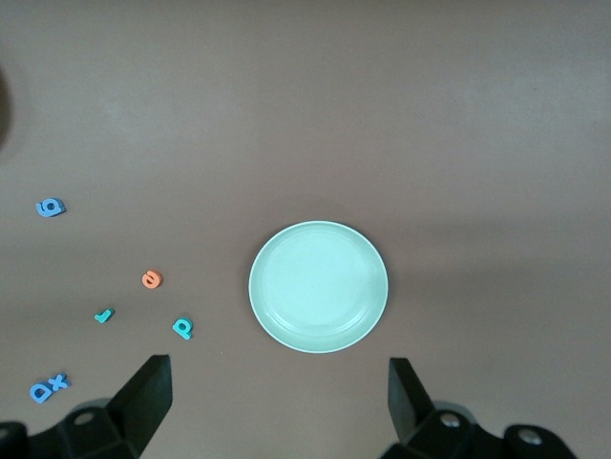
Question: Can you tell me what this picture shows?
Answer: A mint-green plate and several small colourful letter- or number-shaped pieces lie on a plain greyish-brown surface, with two black gripper fingers at the bottom edge.

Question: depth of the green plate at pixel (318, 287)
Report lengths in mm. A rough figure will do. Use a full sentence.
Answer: The range from the camera to the green plate at pixel (318, 287) is 549mm.

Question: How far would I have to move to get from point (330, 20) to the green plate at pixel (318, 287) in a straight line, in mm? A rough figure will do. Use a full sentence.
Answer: The distance from point (330, 20) to the green plate at pixel (318, 287) is 367mm.

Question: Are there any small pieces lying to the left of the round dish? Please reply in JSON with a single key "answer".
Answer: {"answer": "yes"}

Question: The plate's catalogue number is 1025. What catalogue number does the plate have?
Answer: 1025

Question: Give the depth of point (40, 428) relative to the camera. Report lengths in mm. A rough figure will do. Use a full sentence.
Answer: Seen from the camera, point (40, 428) lies at a depth of 602mm.

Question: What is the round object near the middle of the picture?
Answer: A mint-green plate

